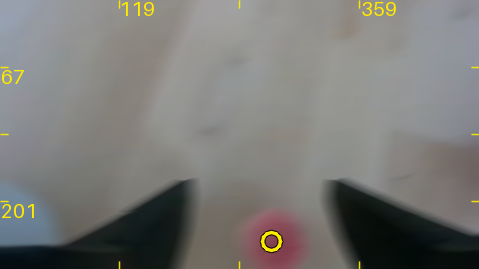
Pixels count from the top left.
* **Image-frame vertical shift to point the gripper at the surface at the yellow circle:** Down
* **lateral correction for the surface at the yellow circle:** 0.4 centimeters right
